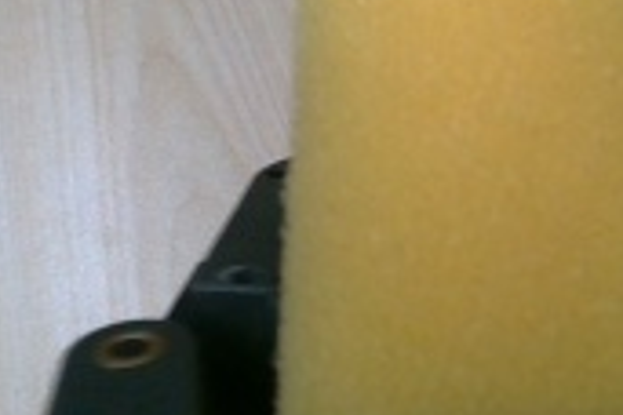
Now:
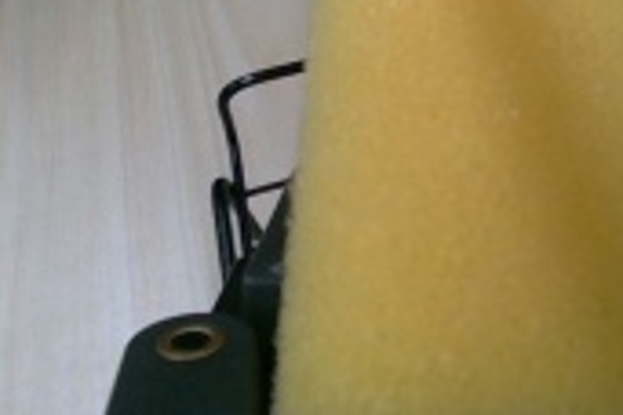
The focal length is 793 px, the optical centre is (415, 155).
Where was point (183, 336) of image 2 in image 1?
on the gripper
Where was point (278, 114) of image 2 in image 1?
out of view
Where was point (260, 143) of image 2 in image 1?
out of view
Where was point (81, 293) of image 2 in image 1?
out of view
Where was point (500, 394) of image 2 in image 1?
moved
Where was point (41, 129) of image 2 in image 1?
out of view
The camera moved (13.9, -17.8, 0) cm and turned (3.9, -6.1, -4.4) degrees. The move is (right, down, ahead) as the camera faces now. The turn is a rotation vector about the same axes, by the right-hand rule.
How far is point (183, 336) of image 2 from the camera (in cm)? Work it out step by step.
Match in image 1: it moves with the camera, so can't triangulate
Depth: about 8.2 cm
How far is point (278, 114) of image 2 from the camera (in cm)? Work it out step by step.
Match in image 1: out of view, so can't triangulate
Depth: about 26.8 cm
